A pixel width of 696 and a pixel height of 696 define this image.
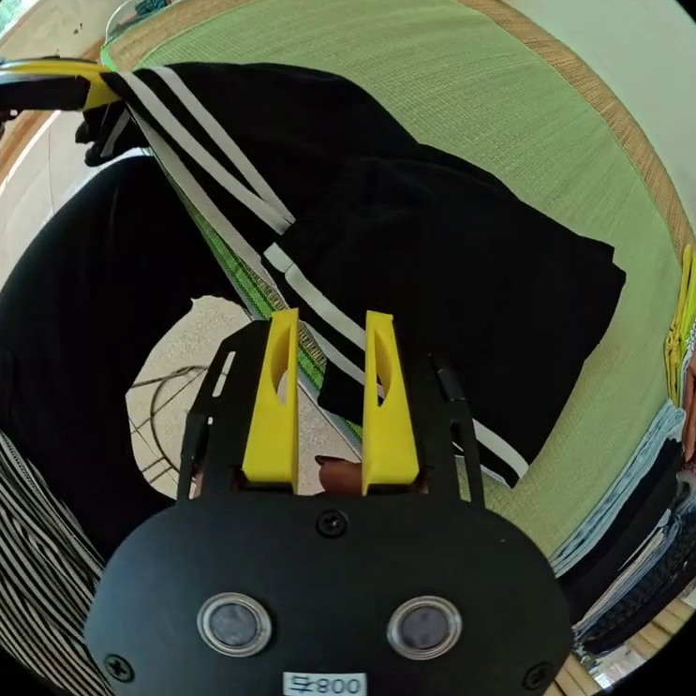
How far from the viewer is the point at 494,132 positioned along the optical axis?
0.20 metres

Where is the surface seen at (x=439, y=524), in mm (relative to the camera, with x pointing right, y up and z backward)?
(20, -38, -48)

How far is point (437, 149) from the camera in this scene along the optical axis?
219 millimetres

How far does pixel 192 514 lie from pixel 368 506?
3.8 cm

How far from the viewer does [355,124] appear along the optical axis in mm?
191

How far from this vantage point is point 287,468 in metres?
0.06

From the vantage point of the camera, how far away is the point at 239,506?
48 mm

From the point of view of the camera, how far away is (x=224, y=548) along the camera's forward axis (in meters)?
0.04

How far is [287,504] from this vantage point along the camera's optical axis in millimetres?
50

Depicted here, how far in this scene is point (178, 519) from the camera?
0.143ft

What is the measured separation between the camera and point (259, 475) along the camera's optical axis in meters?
0.06

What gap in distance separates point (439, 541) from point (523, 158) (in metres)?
0.34

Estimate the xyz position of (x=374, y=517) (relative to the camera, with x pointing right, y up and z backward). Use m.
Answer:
(0.006, -0.035, -0.049)

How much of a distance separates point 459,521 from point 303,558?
3.3 centimetres

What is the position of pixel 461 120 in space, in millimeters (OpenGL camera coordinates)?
(126, 236, -199)

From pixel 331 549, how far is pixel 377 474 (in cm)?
2.4
